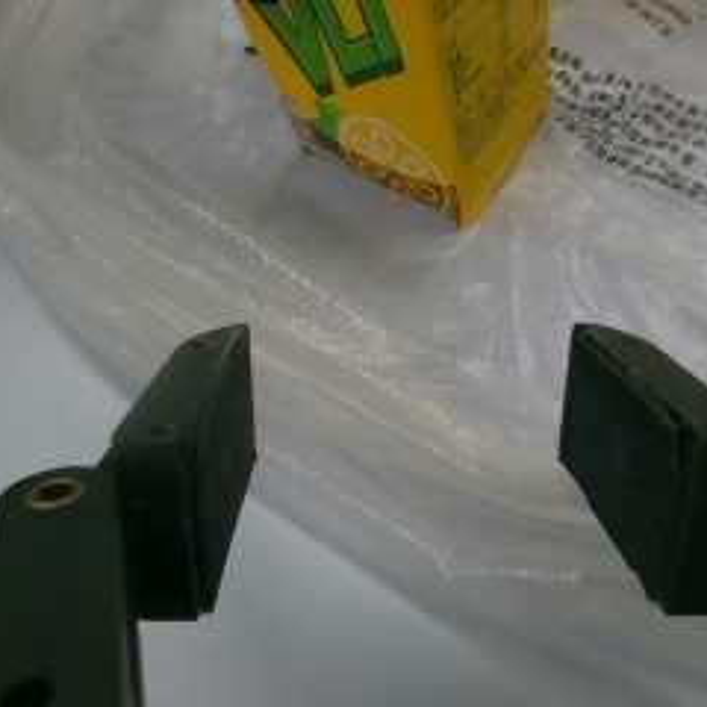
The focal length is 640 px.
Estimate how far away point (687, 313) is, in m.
0.148
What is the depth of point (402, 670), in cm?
13.1
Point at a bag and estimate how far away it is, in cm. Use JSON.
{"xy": [413, 381], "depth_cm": 15.7}
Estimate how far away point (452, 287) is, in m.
0.167
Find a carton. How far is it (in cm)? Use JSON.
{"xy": [413, 89], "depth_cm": 13.7}
